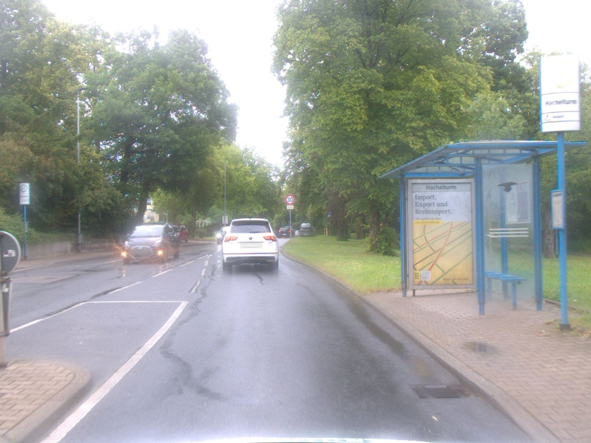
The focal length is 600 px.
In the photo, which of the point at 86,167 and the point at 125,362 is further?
the point at 86,167

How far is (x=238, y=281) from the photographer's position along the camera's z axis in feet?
50.0

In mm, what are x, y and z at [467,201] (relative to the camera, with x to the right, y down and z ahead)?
(3297, -360, 11462)

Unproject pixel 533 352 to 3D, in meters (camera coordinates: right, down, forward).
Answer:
(2.52, 1.33, 6.33)

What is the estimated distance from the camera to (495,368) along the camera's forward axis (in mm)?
5765

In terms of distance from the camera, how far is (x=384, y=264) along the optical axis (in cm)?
1765

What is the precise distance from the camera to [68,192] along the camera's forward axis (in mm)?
30538

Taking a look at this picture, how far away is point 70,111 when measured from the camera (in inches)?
1382

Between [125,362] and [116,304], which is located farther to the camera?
[116,304]

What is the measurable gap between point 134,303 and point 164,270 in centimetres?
817

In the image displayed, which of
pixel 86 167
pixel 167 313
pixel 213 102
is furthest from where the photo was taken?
pixel 213 102

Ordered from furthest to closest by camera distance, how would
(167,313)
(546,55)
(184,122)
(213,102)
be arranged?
(184,122)
(213,102)
(167,313)
(546,55)

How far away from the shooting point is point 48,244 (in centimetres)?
2936

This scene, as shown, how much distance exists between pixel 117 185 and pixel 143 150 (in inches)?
138

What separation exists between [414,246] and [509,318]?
3.18 meters

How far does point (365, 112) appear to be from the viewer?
23081mm

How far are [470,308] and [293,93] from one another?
1820cm

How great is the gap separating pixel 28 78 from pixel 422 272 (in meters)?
29.7

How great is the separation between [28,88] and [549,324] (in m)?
34.3

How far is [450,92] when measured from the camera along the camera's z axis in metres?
23.5

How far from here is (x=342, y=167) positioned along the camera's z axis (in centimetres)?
2368

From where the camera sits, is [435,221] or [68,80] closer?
[435,221]

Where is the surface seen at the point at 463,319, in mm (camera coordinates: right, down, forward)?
(2384, 1325, 8486)
